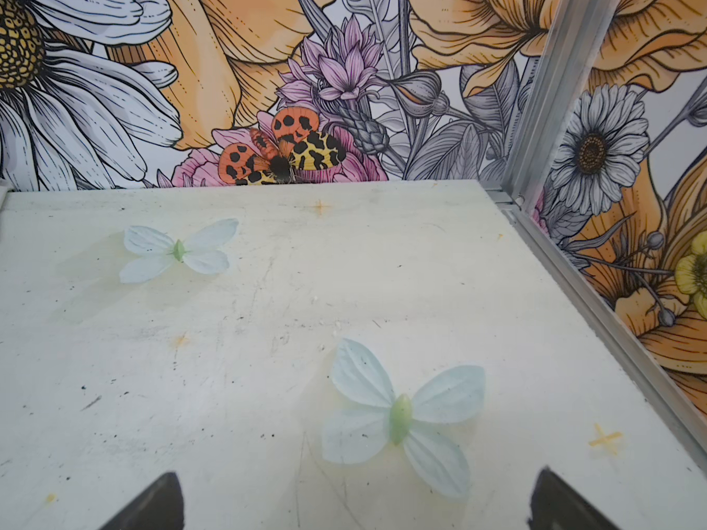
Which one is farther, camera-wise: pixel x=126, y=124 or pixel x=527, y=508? pixel x=126, y=124
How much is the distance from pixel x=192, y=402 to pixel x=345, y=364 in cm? 9.8
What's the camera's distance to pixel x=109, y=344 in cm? 24.2
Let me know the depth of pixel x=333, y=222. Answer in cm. 36.3
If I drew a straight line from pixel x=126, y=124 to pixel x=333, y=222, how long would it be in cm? 24.8
